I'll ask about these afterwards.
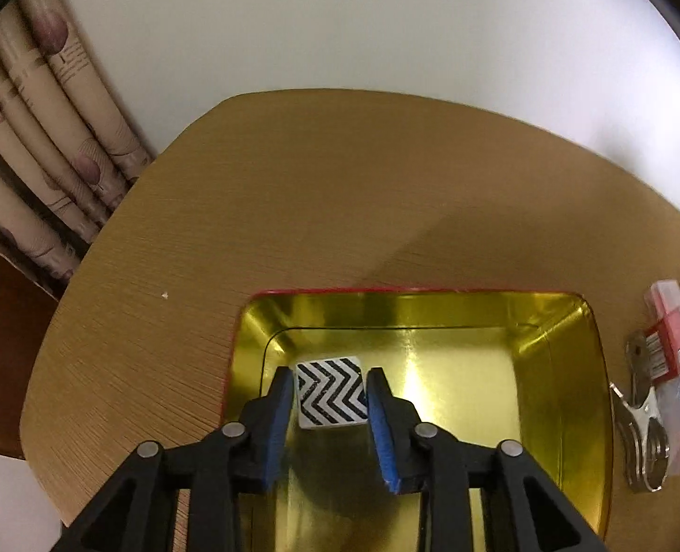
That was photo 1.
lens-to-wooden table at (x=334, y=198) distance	21.6 cm
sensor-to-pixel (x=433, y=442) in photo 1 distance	6.7 cm
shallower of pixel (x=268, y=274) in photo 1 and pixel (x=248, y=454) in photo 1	pixel (x=248, y=454) in photo 1
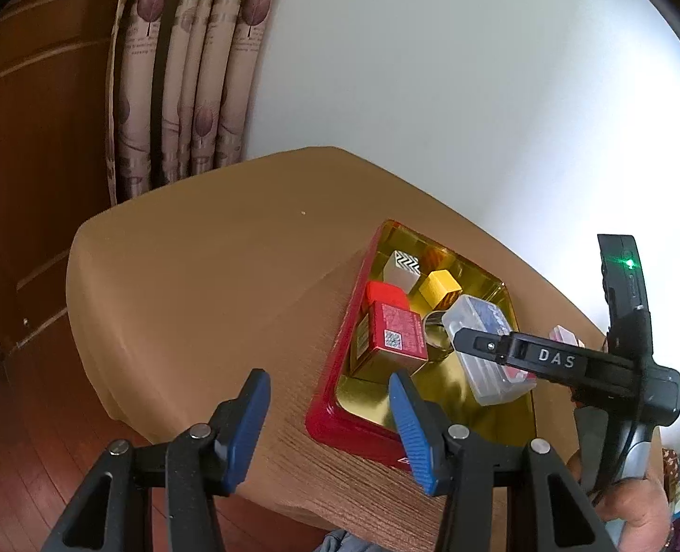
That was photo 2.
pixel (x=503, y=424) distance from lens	21.3 cm
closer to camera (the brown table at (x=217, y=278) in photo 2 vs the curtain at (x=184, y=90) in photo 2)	the brown table
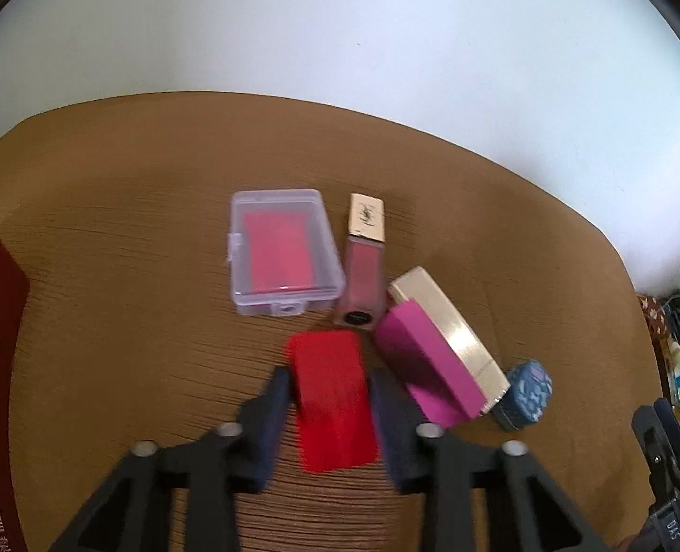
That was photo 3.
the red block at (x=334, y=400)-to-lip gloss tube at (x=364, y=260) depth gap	6.8 cm
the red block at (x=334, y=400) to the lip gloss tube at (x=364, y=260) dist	9.2 cm
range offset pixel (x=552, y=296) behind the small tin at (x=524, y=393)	9.7 cm
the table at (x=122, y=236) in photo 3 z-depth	16.1 cm
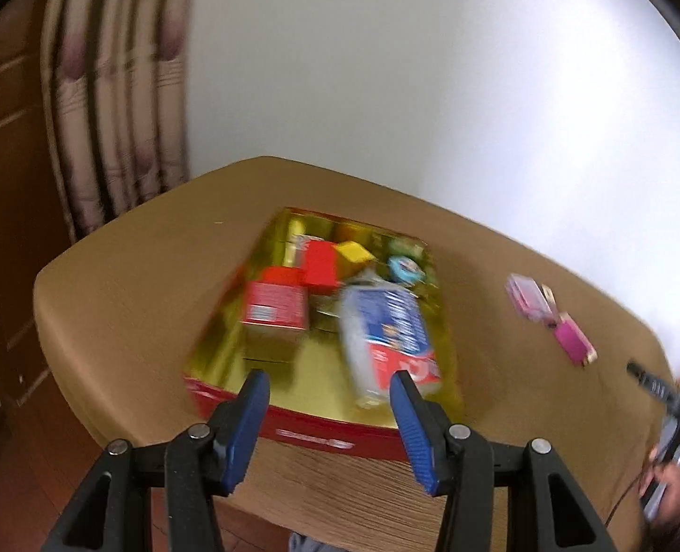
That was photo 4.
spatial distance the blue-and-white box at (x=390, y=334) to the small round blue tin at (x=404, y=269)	12.3 cm
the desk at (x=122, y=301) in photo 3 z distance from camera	13.8 cm
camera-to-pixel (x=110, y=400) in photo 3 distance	10.7 cm
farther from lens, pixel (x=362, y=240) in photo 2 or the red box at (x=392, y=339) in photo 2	pixel (x=362, y=240) in photo 2
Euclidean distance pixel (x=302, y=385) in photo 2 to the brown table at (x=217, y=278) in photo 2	13.9 cm
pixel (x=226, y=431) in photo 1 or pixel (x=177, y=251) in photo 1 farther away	pixel (x=177, y=251) in photo 1
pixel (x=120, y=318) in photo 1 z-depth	18.3 cm
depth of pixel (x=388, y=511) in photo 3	11.3 cm
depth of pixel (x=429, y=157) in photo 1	22.9 cm
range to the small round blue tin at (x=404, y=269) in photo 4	33.2 cm
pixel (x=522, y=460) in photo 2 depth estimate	6.0 cm
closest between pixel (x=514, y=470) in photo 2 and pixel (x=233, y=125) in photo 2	pixel (x=514, y=470) in photo 2
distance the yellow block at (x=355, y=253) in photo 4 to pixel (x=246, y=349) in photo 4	15.2 cm
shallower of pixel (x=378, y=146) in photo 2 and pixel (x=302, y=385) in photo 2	pixel (x=302, y=385) in photo 2
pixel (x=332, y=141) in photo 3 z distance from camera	27.1 cm
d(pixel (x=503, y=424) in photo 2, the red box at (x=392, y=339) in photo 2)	14.8 cm
